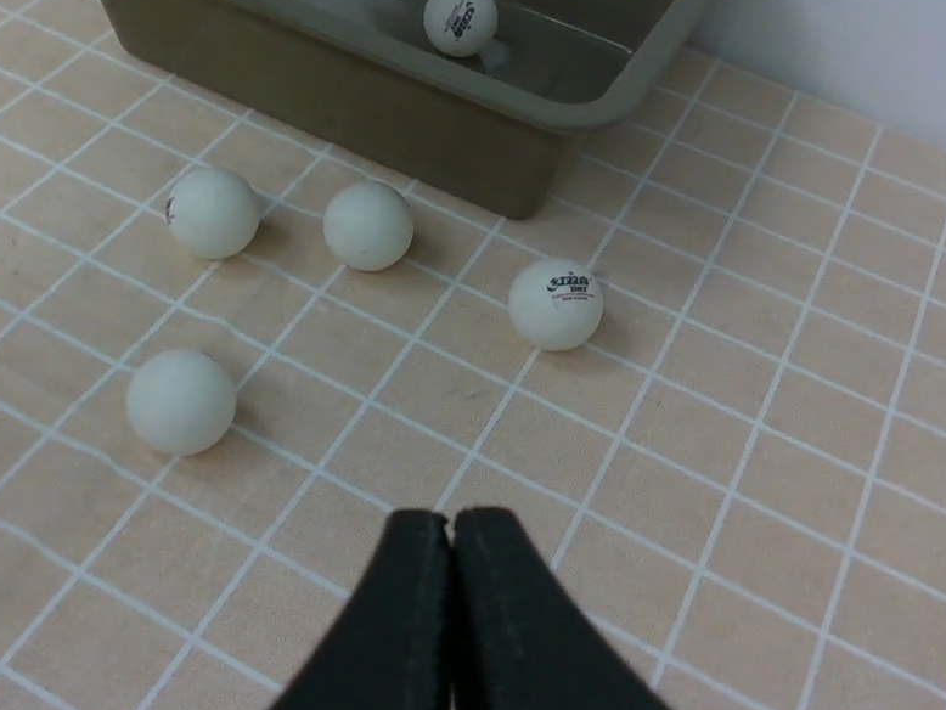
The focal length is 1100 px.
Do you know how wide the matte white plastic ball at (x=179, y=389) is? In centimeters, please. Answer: Somewhere near 3.8 centimeters.
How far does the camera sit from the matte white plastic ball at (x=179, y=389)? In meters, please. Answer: 0.401 meters or so.
